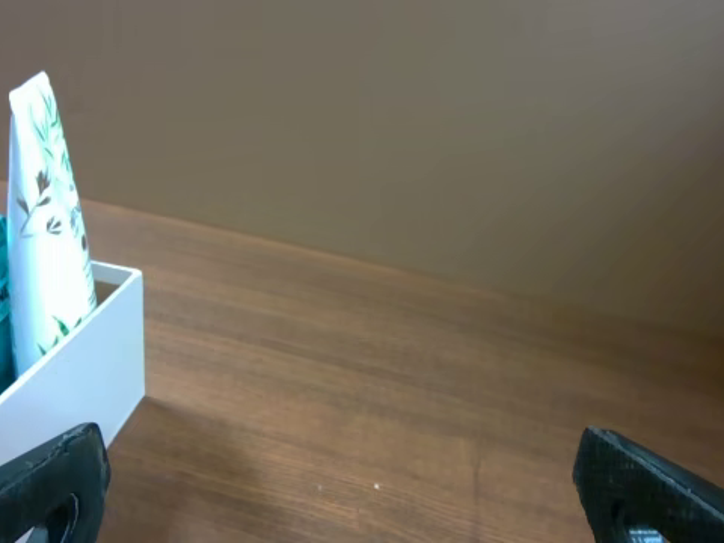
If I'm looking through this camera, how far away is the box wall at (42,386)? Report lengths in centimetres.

22.3 centimetres

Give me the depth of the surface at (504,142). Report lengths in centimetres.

55.2 centimetres

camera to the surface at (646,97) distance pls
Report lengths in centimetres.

51.4 centimetres

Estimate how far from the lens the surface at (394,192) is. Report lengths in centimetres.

59.3 centimetres

